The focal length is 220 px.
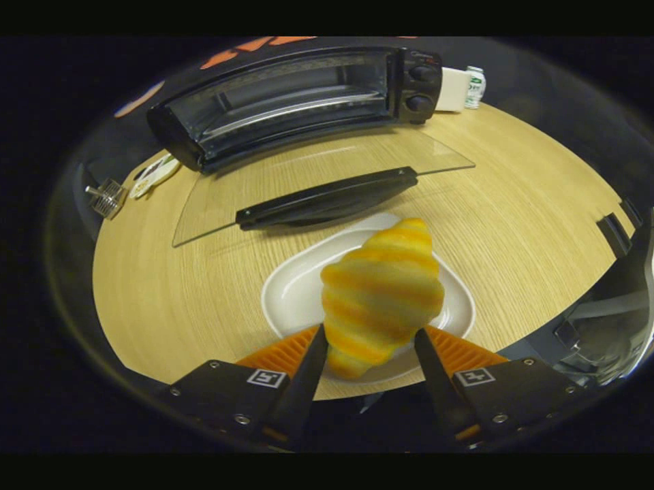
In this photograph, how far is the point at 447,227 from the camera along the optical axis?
0.20 metres

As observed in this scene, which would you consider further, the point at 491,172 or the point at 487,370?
the point at 491,172

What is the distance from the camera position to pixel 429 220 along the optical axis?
0.676ft

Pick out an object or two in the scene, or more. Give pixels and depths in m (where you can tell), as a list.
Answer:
- white plate (291, 292): 0.194 m
- black toaster oven (298, 95)
- yellow-orange striped croissant (380, 292)
- white tag (154, 175)
- wooden table (530, 224): 0.178 m

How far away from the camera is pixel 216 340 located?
20.0cm

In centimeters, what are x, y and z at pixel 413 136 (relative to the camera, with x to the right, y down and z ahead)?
(10.8, -17.2, 25.3)

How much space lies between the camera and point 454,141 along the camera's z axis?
24.3 centimetres

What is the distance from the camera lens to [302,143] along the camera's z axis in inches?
11.10

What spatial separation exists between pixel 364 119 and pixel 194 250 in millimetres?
300

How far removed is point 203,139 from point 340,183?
228 millimetres

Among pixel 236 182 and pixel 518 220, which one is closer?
pixel 518 220

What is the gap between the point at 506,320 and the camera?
143mm

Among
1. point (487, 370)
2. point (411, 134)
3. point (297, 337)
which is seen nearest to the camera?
point (487, 370)

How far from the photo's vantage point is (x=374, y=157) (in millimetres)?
248

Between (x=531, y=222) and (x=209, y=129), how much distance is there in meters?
0.44

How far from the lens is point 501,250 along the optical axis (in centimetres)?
17.6

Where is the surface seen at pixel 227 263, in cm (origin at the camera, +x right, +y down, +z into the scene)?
(-11.5, 2.2, 23.6)

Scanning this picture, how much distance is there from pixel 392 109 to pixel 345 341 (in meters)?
0.32
